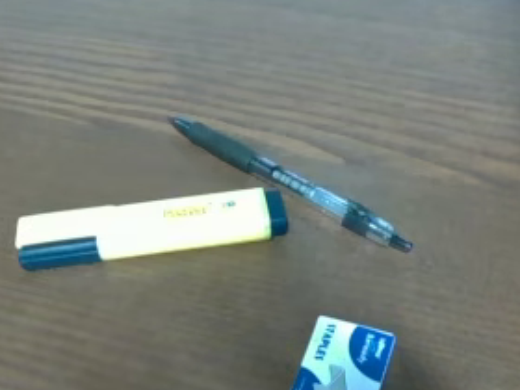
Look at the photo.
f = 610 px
How wide should I open the fingers to get around the highlighter? Use centimeters.
2.2
how far away is the highlighter from the camera in this shot
Use centimeters.
25.9
Please, the length of the highlighter? Use centimeters.
11.6
